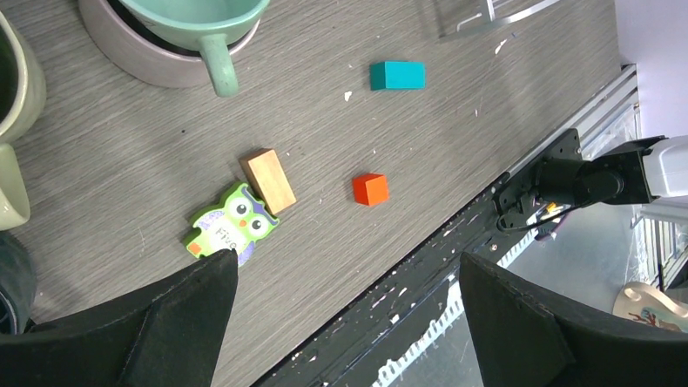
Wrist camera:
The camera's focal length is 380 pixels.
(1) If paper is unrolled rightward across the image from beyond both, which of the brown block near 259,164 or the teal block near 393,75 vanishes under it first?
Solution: the brown block
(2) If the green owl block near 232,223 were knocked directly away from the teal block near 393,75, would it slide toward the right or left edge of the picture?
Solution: left
